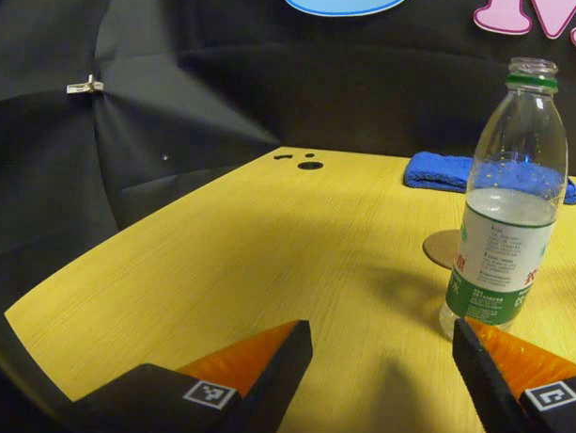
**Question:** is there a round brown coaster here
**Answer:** Yes

